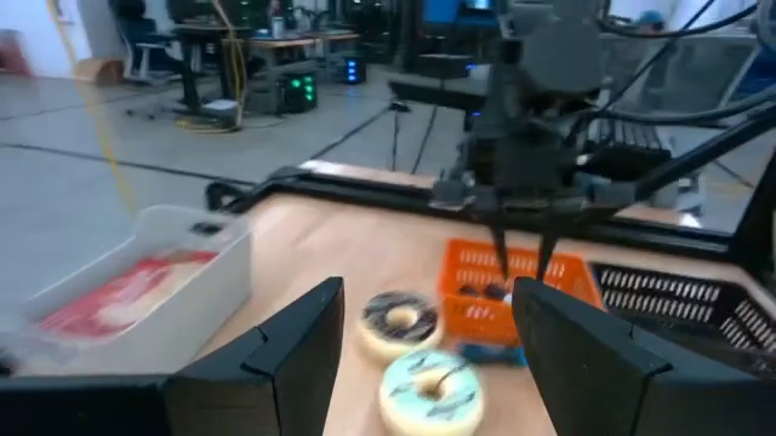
Could you estimate how far the donut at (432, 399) is from the gripper's fingertips in each direction? Please give signed x, y, z in metres, where the axes are x right, y down, z forward. (0.022, 0.120, 0.197)
